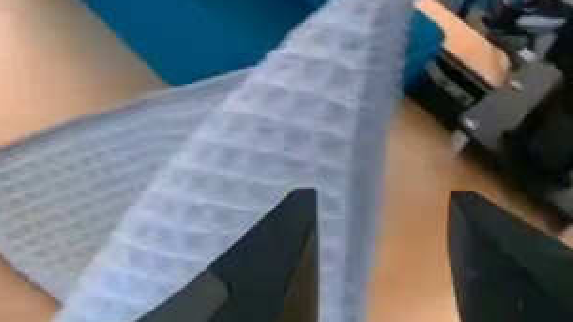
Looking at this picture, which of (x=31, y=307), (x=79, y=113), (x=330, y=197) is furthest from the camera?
(x=79, y=113)

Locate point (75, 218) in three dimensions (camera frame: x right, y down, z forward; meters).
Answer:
(-0.101, 0.027, 0.303)

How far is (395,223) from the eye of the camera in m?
0.40

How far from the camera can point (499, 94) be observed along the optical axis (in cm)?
51.7

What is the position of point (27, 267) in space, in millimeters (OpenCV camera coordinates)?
(-115, 47, 283)

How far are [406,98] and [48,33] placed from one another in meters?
0.28

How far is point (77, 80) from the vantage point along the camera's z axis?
382 millimetres

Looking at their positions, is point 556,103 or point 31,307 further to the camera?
point 556,103

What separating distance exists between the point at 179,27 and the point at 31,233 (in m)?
0.15

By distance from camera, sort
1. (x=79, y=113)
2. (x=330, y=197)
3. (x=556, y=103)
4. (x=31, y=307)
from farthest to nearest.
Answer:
(x=556, y=103)
(x=79, y=113)
(x=31, y=307)
(x=330, y=197)

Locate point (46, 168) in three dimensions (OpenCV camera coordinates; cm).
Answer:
(-11.8, 0.3, 31.0)

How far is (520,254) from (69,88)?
339 mm

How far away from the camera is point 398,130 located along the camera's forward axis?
1.555 feet

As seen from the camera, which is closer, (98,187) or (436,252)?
(98,187)

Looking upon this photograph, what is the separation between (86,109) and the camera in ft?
1.21

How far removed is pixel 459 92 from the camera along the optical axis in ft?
1.66

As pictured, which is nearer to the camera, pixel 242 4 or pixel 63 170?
pixel 63 170

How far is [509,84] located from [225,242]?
457mm

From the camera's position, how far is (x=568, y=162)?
455 millimetres

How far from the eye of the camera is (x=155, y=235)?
0.15m

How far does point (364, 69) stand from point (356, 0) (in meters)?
0.01

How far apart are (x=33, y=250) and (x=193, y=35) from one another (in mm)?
155

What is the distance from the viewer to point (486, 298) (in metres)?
0.09
